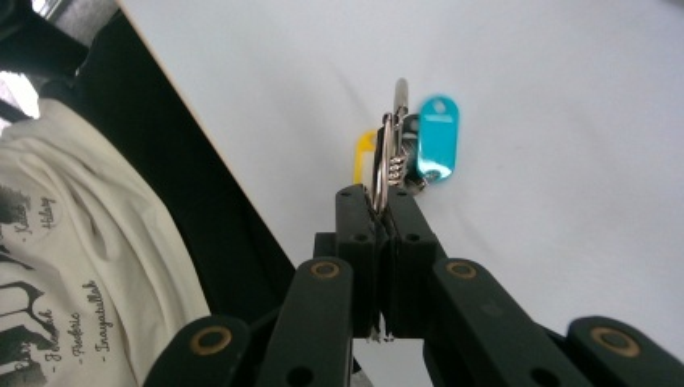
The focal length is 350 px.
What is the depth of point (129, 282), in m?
0.317
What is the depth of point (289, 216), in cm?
23.5
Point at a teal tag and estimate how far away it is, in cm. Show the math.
Location: (437, 128)
Opposite edges: (434, 181), (441, 96)
Size in pixels = sqrt((441 - 434)^2 + (181 - 96)^2) = 85 px
Real size: about 4.7 cm
Distance = focal length * real size / size in pixels = 350 * 4.7 / 85 = 19.4 cm
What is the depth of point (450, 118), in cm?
18.6
